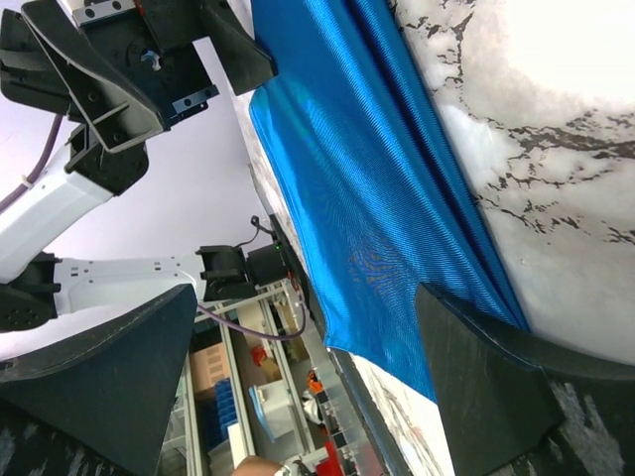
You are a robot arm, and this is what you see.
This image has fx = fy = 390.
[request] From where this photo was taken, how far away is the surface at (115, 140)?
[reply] approx. 27.5 centimetres
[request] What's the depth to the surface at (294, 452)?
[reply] approx. 224.7 centimetres
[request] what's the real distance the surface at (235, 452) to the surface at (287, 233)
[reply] approx. 199.9 centimetres
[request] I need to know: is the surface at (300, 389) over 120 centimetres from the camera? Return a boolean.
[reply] true
